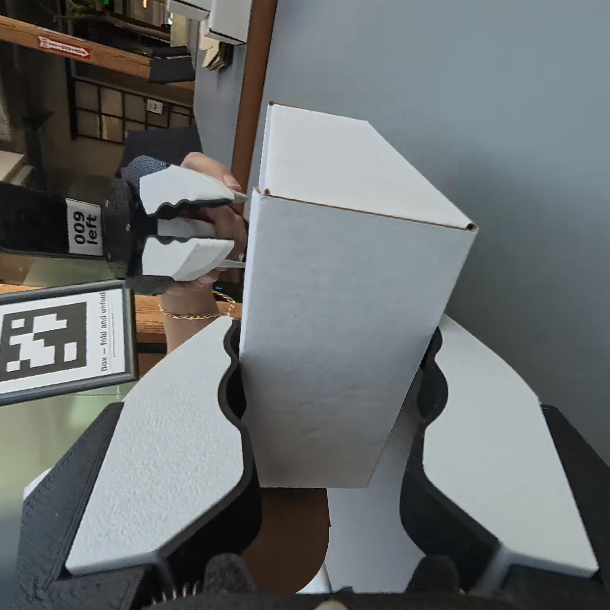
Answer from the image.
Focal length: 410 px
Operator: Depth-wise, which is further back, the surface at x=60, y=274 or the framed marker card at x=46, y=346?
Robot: The surface at x=60, y=274
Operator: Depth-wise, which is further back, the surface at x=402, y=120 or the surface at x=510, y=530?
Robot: The surface at x=402, y=120
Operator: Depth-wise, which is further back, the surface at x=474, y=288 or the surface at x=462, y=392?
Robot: The surface at x=474, y=288
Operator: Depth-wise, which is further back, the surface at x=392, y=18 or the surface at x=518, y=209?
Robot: The surface at x=392, y=18
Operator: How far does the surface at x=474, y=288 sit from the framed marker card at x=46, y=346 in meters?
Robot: 0.835 meters
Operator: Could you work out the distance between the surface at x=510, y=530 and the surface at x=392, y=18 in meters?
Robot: 0.318 meters
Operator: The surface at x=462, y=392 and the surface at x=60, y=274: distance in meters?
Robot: 3.909 meters
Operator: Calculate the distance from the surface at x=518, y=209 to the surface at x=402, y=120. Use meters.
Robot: 0.124 meters
